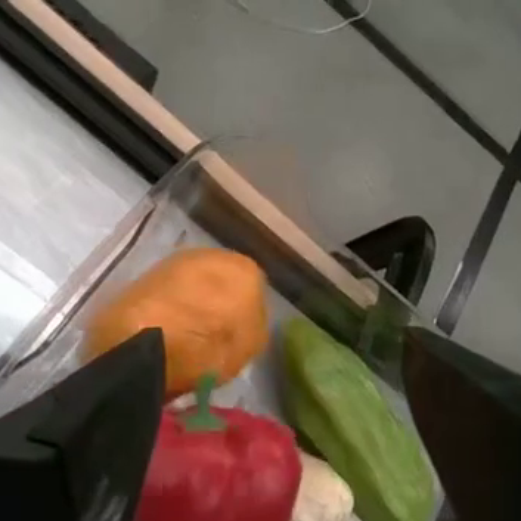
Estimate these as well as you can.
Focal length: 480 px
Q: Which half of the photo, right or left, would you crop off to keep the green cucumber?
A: left
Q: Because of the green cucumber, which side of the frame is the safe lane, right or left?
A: left
